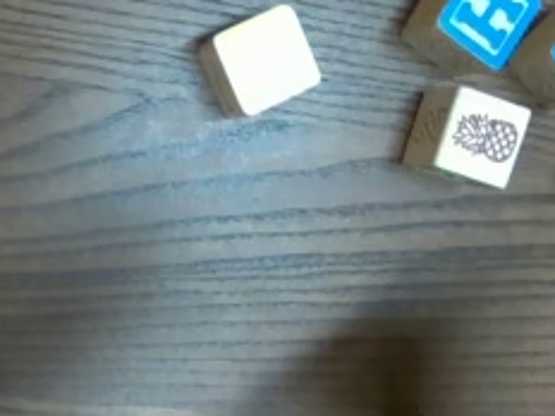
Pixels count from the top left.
Question: If image x increased to the left instead, would the x of the plain pale cube at [257, 56] minus the x of the pale patterned cube at [470, 125] be negative or positive?
Answer: Positive

Question: Which way, right or left in the image, would the plain pale cube at [257, 56] be shoved if the pale patterned cube at [470, 125] were pushed straight into it?
Answer: Left

Question: Tearing strips off a print of this image starting at its bottom, which of the plain pale cube at [257, 56] or the pale patterned cube at [470, 125] is torn away first?
Answer: The pale patterned cube

